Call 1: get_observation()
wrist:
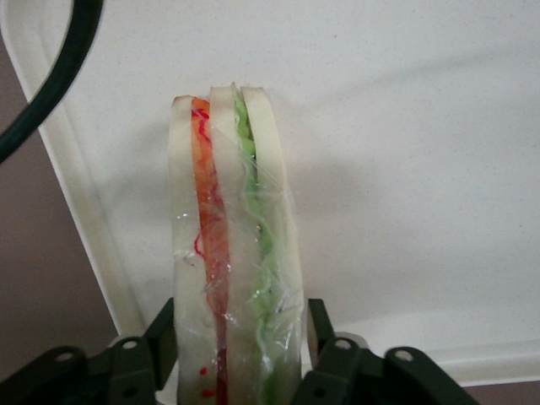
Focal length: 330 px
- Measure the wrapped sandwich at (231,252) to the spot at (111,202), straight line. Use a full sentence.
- Going straight from the wrapped sandwich at (231,252) to the spot at (111,202) covers 0.101 meters.
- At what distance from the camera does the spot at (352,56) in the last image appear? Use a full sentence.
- Relative to the camera, the spot at (352,56) in the last image sits at a depth of 0.158 meters.
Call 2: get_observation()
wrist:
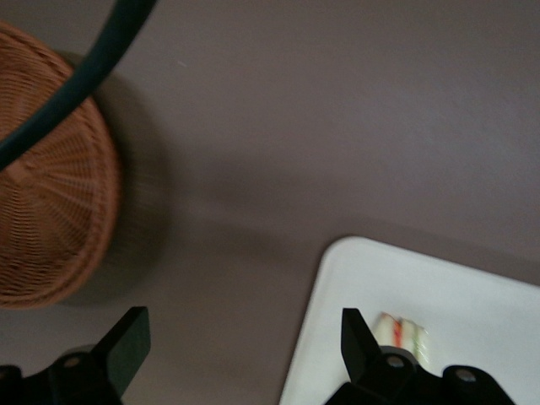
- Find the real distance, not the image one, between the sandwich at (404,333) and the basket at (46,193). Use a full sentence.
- The 3D distance between the sandwich at (404,333) and the basket at (46,193) comes to 0.412 meters.
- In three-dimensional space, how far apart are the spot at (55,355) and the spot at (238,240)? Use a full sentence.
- The actual distance between the spot at (55,355) and the spot at (238,240) is close to 0.305 meters.
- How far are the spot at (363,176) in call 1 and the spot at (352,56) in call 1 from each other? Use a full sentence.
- Measured in 3D, the distance from the spot at (363,176) in call 1 to the spot at (352,56) in call 1 is 0.060 meters.
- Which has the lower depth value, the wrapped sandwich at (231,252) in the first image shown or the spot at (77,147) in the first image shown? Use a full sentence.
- Looking at the wrapped sandwich at (231,252) in the first image shown and the spot at (77,147) in the first image shown, the camera sits closer to the wrapped sandwich at (231,252) in the first image shown.
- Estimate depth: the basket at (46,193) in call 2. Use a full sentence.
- The distance from the camera to the basket at (46,193) in call 2 comes out to 0.363 meters.
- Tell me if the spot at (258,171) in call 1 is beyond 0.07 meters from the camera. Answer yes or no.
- yes
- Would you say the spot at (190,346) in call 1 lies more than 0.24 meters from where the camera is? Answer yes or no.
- no
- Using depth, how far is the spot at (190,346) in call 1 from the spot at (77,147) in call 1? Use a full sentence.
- As the crow flies, the spot at (190,346) in call 1 to the spot at (77,147) in call 1 is 0.128 meters.
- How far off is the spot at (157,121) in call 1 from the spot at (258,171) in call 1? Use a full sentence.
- The estimated distance from the spot at (157,121) in call 1 to the spot at (258,171) in call 1 is 0.077 meters.
